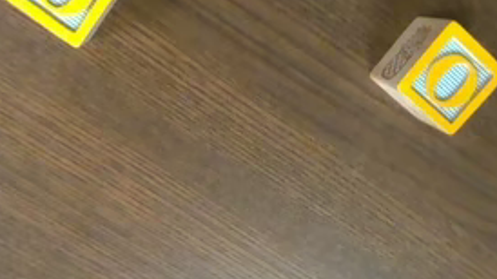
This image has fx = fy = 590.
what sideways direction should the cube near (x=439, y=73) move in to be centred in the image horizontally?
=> left
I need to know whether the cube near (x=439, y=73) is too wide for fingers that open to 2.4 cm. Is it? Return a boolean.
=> True
